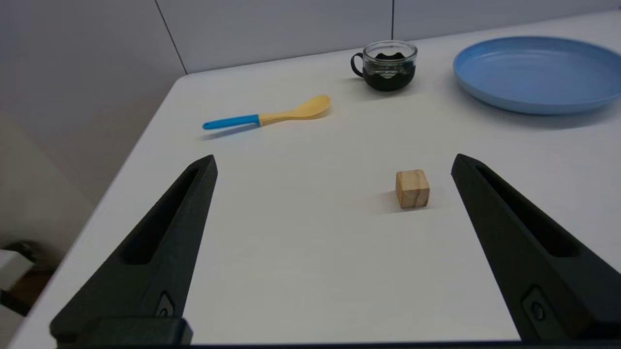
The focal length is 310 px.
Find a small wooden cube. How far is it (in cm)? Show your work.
Position in the image: (413, 185)
Edges: (410, 170), (414, 207)
Span in pixels = sqrt((414 - 410)^2 + (207 - 170)^2) = 37 px
Real span: about 3.4 cm
Distance from the camera = focal length * real span / span in pixels = 310 * 3.4 / 37 = 28.5 cm
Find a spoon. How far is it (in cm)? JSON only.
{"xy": [309, 110], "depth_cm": 43.7}
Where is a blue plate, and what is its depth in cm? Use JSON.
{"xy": [531, 74], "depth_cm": 43.2}
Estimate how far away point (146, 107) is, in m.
0.66
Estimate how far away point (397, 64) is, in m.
0.42
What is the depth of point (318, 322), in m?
0.23
